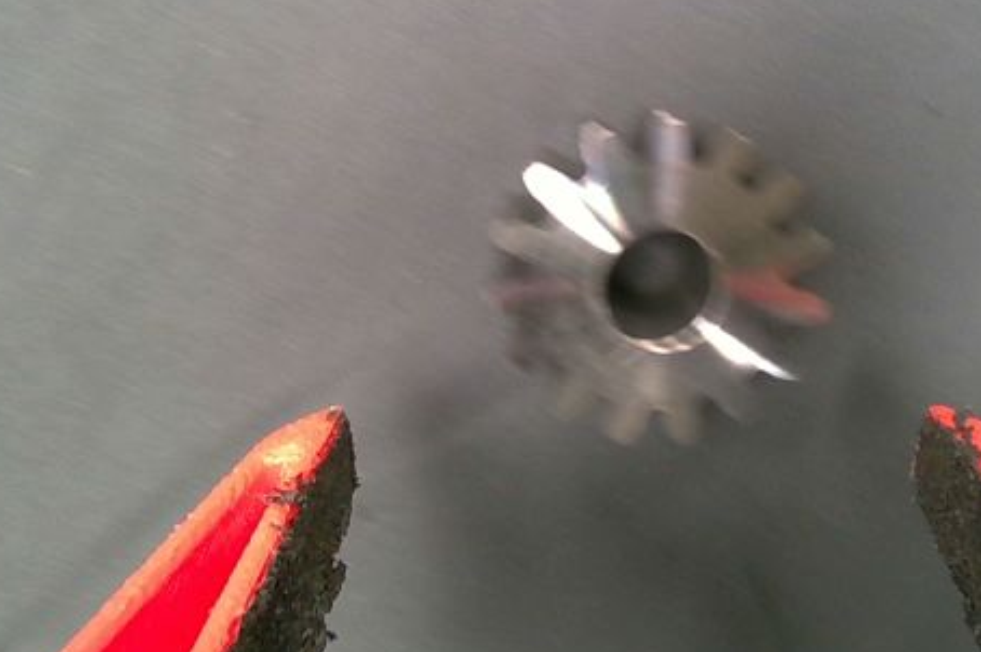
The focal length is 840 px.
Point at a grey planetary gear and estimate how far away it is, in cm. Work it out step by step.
Location: (647, 290)
Edge pixels: (528, 369), (789, 177)
Apparent size = sqrt((789 - 528)**2 + (369 - 177)**2) = 324 px
True size ~ 4.1 cm
Distance from the camera = focal length * true size / apparent size = 840 * 4.1 / 324 = 10.6 cm
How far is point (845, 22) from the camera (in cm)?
12.1
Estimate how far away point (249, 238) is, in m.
0.12
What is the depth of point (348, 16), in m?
0.12
